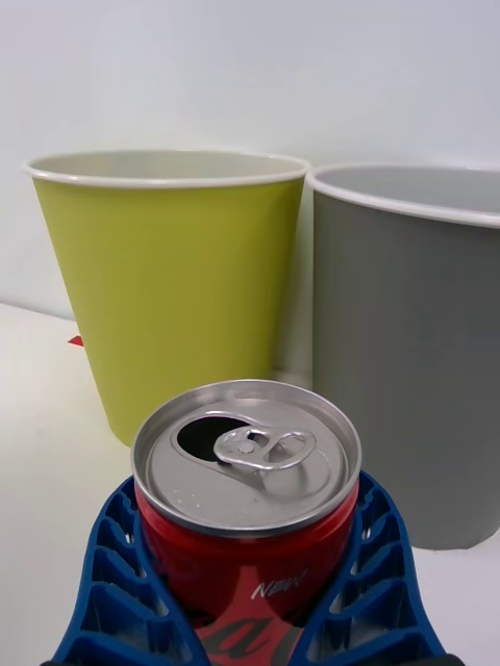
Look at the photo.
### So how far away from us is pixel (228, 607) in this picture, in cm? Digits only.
9.3

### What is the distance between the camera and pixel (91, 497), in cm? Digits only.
31.1

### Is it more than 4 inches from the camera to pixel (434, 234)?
Yes.

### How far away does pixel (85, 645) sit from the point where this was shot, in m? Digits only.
0.078

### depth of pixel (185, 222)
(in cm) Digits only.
23.4

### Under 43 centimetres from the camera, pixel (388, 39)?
Yes.

